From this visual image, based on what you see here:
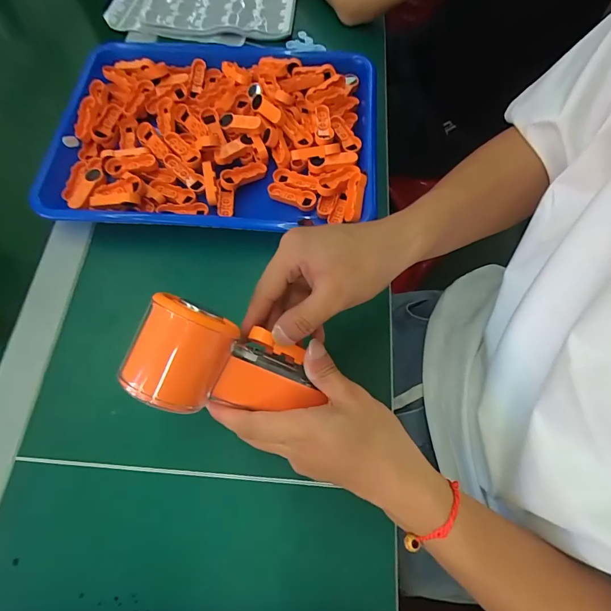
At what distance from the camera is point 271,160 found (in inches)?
15.14

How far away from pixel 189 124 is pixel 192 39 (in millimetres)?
158

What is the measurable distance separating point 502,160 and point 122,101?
1.299ft

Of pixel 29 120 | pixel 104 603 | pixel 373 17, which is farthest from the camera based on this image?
pixel 29 120

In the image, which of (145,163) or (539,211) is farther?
(145,163)

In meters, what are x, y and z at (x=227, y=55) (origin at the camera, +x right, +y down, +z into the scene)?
(-0.091, -0.292, 0.427)

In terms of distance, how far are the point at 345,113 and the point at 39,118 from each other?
0.770 m

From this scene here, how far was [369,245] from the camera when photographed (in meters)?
0.240

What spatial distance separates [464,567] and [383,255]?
0.200 meters

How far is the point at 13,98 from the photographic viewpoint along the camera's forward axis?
75.3 cm

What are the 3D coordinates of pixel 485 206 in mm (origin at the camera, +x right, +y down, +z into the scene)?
(136, -75, 277)

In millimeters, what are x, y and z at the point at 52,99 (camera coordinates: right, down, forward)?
(-549, -447, 794)

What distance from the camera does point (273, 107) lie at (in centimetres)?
37.9

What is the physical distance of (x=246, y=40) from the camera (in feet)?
1.533

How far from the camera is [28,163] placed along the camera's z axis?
0.876m

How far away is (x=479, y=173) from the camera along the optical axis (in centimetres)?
28.3

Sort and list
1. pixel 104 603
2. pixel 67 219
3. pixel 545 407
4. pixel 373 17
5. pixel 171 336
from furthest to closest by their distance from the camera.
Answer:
pixel 373 17
pixel 67 219
pixel 104 603
pixel 545 407
pixel 171 336

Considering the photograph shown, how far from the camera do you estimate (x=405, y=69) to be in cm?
68.5

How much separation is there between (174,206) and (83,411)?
20.4 centimetres

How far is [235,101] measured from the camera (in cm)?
39.5

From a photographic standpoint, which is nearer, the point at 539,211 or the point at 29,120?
the point at 539,211

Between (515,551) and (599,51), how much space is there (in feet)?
1.080

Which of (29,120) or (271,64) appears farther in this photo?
(29,120)
